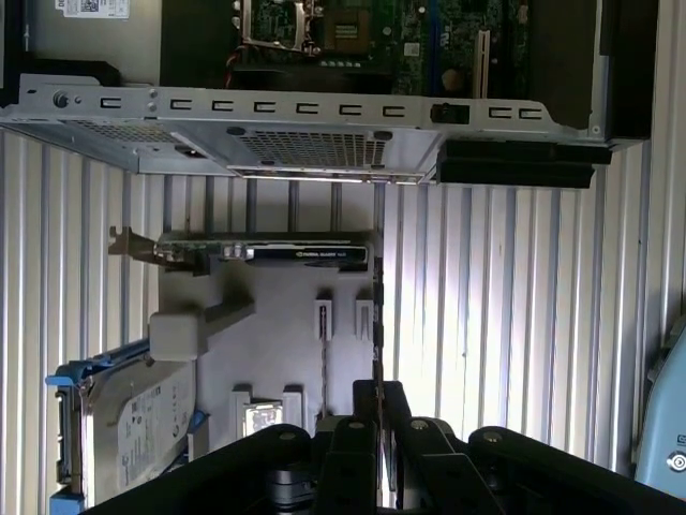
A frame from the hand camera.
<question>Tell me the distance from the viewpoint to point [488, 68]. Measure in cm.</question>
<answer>35.6 cm</answer>
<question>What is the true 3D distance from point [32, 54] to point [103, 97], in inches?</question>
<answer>2.3 in</answer>
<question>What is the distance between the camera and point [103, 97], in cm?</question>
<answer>21.9 cm</answer>
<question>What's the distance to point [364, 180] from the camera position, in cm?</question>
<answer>36.9 cm</answer>
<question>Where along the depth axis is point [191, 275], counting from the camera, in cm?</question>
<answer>35.1 cm</answer>
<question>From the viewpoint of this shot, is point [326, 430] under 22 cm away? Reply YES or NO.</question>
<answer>YES</answer>
